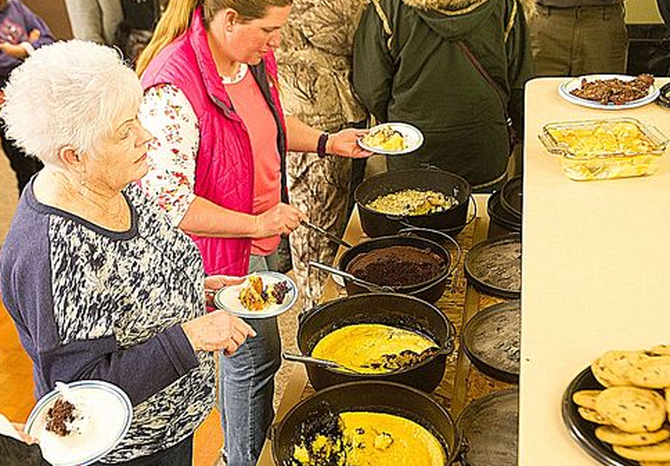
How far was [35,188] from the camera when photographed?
5.12 feet

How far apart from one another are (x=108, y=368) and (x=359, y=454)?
507 millimetres

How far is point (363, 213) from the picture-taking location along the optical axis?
229 cm

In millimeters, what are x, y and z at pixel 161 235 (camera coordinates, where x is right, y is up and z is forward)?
(-365, -6, 1713)

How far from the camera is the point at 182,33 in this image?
83.9 inches

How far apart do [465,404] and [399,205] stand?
30.0 inches

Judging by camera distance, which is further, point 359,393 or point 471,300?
point 471,300

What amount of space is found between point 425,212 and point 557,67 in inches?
70.2

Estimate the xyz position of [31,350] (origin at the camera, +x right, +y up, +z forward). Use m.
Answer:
(-0.60, -0.23, 1.60)

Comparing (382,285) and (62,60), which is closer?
(62,60)

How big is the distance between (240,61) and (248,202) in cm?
39

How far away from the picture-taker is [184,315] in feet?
5.72

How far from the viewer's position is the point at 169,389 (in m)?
1.74

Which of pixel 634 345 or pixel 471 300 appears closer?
pixel 634 345

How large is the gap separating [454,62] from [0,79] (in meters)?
2.70

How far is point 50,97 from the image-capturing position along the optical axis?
1.49 meters

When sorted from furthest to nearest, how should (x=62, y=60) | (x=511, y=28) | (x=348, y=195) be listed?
1. (x=348, y=195)
2. (x=511, y=28)
3. (x=62, y=60)

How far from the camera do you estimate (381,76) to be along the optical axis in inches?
115

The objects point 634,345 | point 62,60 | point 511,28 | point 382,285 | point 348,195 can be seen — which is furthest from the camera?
point 348,195

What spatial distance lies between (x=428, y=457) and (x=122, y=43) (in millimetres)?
3100

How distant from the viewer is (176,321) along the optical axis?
1720 millimetres

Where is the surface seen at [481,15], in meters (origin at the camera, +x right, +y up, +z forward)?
(0.49, 0.73, 2.75)

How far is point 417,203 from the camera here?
240cm
